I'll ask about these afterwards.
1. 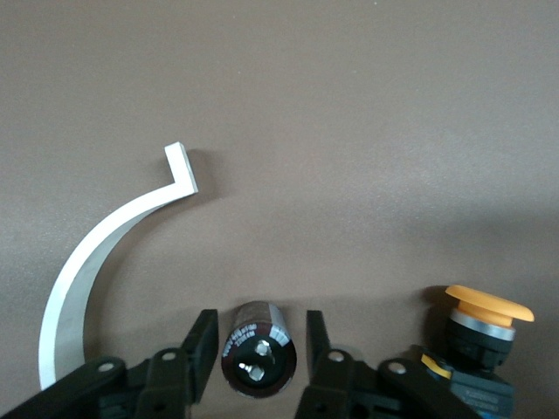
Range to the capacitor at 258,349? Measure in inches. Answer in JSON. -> {"result_in": 5.0}
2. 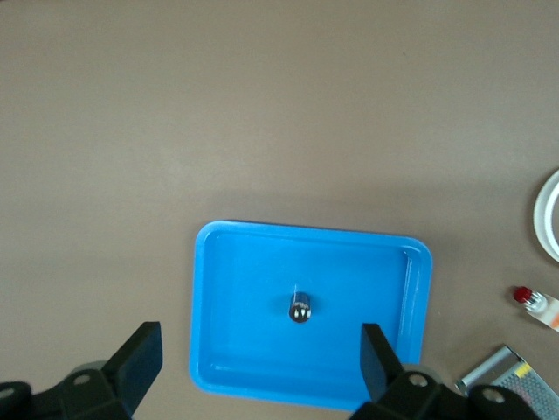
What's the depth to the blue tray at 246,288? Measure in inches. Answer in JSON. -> {"result_in": 20.3}
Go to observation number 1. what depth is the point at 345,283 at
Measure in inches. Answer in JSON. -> {"result_in": 7.1}
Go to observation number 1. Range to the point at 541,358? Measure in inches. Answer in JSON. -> {"result_in": 7.3}
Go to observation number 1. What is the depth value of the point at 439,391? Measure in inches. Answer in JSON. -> {"result_in": 3.8}
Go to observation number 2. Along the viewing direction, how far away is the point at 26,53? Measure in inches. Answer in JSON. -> {"result_in": 19.7}
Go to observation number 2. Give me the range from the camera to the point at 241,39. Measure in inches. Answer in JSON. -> {"result_in": 18.9}
